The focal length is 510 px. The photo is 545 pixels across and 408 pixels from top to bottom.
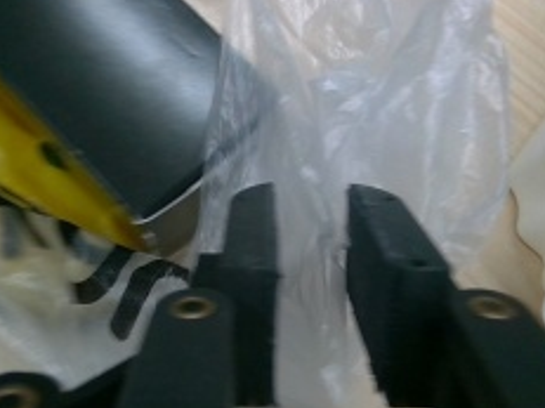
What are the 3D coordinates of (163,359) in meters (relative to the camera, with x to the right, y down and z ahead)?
(-0.013, 0.018, 0.061)

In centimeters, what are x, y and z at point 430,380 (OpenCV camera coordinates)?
(2.4, 2.6, 7.7)

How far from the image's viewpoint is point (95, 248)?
0.15 metres

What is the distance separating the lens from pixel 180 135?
12.6 cm

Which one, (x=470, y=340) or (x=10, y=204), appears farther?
(x=10, y=204)

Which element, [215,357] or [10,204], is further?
[10,204]

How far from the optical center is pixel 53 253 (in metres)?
0.15

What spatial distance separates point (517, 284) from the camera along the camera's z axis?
0.603 feet

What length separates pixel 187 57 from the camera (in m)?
0.13

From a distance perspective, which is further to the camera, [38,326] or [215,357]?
[38,326]

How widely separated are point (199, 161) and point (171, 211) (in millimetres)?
14

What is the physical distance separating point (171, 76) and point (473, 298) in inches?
3.61

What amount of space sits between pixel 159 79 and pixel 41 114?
0.097 feet

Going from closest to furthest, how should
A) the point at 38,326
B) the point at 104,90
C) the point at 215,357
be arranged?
1. the point at 215,357
2. the point at 104,90
3. the point at 38,326

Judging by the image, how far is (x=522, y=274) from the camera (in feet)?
0.61

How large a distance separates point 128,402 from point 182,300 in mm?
19

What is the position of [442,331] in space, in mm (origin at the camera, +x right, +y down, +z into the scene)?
(24, 18, 74)

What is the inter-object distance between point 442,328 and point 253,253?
30mm

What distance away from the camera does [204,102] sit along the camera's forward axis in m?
0.13

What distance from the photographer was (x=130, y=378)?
5.7 centimetres

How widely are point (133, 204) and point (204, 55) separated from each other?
0.146ft

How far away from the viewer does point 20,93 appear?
0.12 metres

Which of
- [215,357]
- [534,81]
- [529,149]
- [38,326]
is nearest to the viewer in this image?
[215,357]
